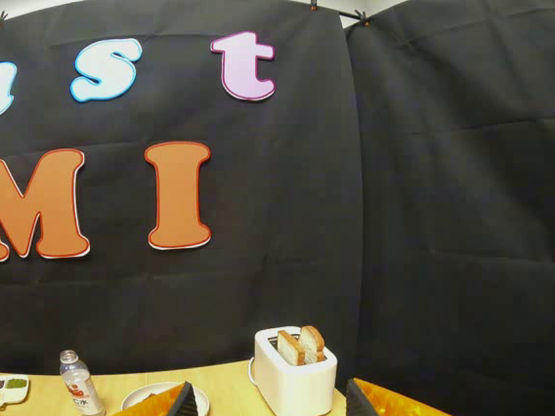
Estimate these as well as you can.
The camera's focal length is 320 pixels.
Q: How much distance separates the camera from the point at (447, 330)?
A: Close to 25.5 in.
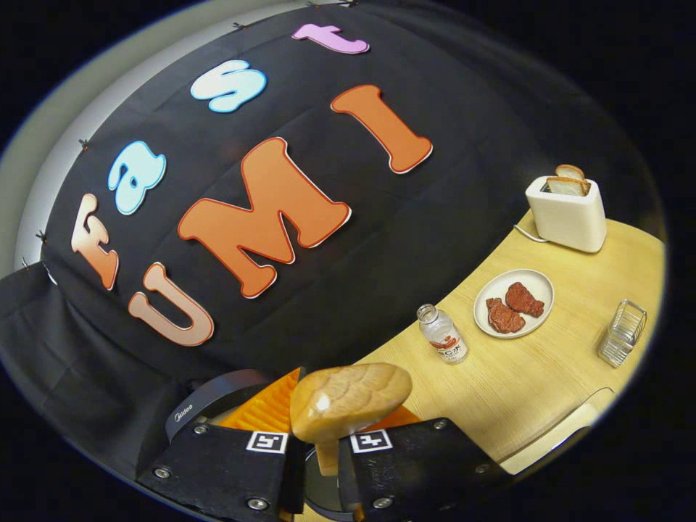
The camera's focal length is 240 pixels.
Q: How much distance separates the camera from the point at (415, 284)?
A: Close to 25.2 in.
